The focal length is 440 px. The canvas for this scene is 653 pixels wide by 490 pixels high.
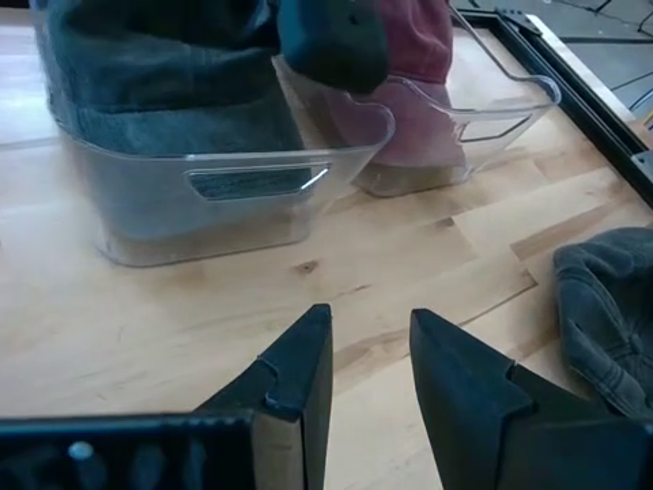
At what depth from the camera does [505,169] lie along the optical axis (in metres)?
0.478

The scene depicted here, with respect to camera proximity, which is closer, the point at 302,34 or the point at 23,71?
the point at 302,34

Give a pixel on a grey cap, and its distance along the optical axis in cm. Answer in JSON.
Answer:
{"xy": [157, 75], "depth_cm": 27.5}

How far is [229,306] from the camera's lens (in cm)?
28.1

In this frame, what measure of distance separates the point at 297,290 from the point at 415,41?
0.701ft

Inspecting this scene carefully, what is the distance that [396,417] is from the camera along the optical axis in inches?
11.10

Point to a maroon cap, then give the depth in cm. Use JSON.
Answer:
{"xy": [422, 55], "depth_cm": 35.1}

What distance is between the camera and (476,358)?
7.6 centimetres

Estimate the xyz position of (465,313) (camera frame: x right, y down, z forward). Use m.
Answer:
(0.112, 0.055, 0.349)

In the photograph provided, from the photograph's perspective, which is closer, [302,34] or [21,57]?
[302,34]

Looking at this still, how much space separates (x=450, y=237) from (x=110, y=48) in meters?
0.292

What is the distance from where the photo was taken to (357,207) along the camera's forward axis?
0.367 meters

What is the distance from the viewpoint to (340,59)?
223mm

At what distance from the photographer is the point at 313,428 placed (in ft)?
0.240

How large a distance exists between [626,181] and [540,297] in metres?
0.302

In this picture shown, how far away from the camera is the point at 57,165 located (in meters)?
0.290

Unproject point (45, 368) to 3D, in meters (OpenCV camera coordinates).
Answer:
(-0.145, 0.064, 0.228)

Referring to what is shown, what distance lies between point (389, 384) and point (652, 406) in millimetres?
211

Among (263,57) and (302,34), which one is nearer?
(302,34)
